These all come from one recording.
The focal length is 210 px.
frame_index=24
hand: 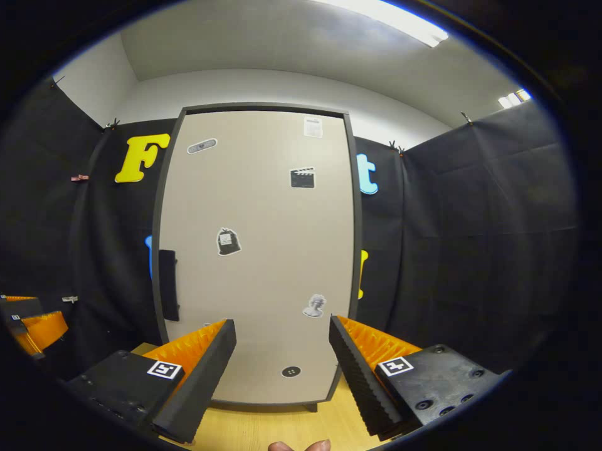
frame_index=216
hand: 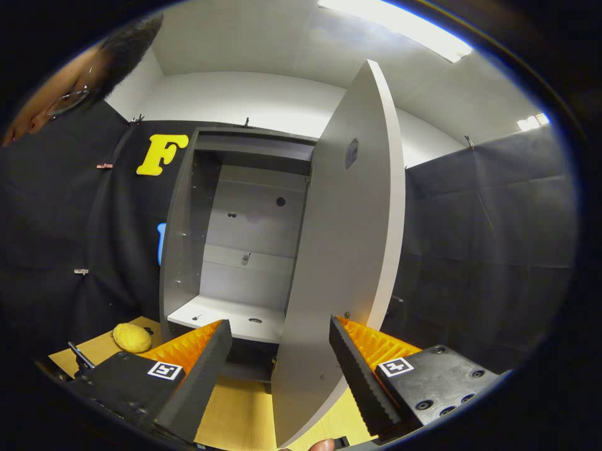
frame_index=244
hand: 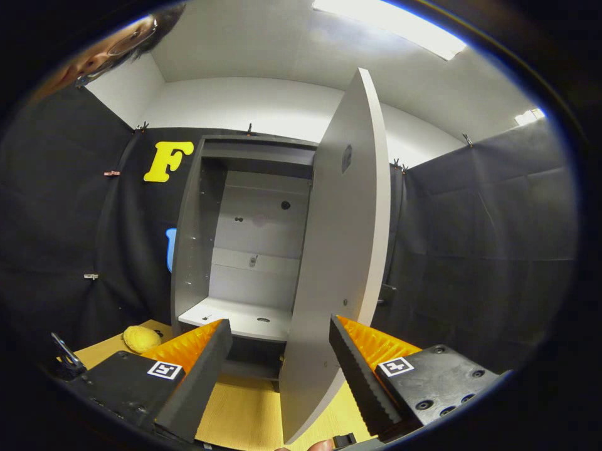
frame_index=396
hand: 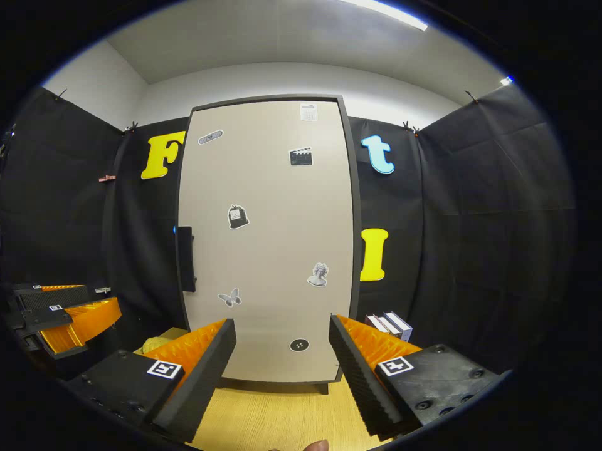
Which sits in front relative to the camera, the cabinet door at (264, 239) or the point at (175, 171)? The cabinet door at (264, 239) is the nearer one.
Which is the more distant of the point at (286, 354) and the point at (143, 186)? My answer is the point at (143, 186).
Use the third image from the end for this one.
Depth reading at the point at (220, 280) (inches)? About 34.9 in from the camera.
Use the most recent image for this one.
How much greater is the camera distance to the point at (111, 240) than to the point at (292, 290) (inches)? The point at (111, 240) is farther by 13.1 in.
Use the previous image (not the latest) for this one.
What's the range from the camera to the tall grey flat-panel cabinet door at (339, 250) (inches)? Roughly 10.8 in from the viewpoint.
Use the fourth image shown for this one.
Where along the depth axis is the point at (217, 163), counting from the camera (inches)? 15.9 in.
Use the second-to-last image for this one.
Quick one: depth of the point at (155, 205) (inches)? The point at (155, 205) sits about 37.5 in away.
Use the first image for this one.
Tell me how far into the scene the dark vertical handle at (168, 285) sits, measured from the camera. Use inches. The dark vertical handle at (168, 285) sits about 11.4 in away.
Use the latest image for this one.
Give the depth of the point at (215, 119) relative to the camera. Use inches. I'd say 16.2 in.
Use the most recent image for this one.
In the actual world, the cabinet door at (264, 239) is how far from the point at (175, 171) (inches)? Close to 34.5 in.
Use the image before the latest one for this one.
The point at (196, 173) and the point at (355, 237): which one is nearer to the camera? The point at (355, 237) is closest.
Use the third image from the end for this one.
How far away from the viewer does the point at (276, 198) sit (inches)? Estimated at 39.7 in.
